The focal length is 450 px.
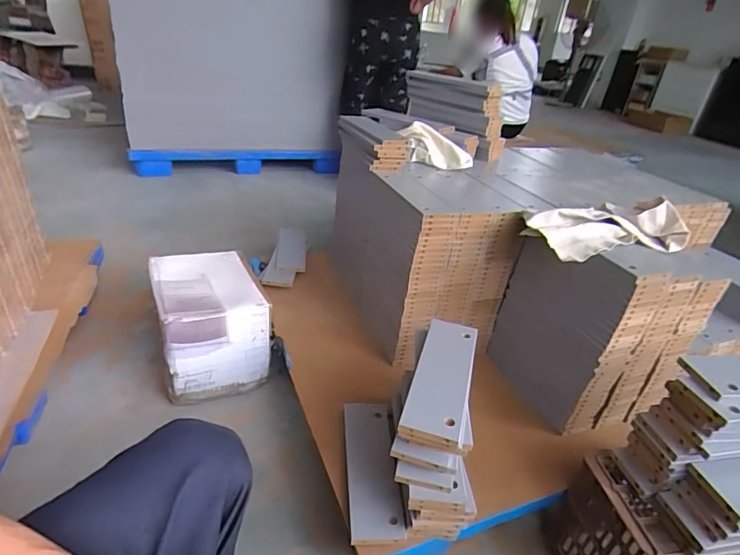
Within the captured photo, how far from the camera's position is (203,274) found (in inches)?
42.48

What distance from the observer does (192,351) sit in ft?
3.124

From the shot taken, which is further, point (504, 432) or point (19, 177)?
point (19, 177)

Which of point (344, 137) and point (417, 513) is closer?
point (417, 513)

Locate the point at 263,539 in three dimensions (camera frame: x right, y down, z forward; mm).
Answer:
(-187, 459, 793)

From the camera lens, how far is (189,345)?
94.2cm

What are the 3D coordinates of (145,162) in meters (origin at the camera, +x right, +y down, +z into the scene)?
(-1.031, -0.528, 2.086)

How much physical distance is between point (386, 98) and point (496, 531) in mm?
1781

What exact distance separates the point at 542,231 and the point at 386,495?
52.8 centimetres

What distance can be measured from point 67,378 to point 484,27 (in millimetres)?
2165

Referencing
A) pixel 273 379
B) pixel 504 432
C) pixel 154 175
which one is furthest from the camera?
pixel 154 175

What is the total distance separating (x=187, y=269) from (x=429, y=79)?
80.6 centimetres

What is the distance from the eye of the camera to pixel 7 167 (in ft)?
3.191

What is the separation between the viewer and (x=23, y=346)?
95.3 centimetres

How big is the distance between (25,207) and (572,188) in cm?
134.1

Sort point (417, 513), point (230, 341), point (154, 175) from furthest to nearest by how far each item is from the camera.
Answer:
point (154, 175)
point (230, 341)
point (417, 513)

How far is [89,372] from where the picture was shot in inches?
41.10

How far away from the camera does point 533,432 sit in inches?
35.24

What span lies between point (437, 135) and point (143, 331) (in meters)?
0.901

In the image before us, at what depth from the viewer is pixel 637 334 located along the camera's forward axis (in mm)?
788

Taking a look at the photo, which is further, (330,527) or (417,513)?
(330,527)

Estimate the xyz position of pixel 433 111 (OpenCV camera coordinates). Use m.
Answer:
(0.180, -0.474, 1.292)

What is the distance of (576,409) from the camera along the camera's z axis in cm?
86.1
